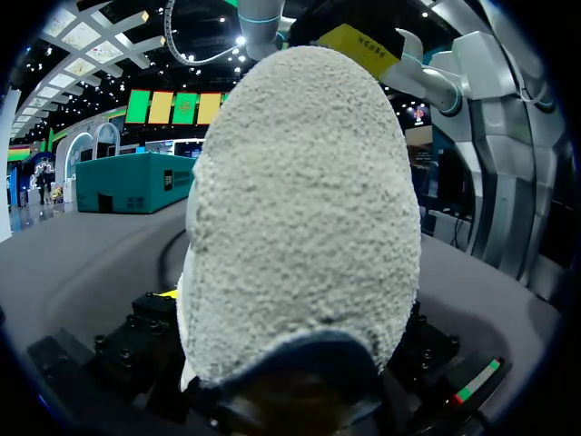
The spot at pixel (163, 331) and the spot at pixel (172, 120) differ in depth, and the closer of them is the spot at pixel (163, 331).
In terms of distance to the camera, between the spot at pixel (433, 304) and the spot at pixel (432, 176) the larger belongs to the spot at pixel (432, 176).
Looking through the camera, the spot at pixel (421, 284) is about 15.8 cm away.
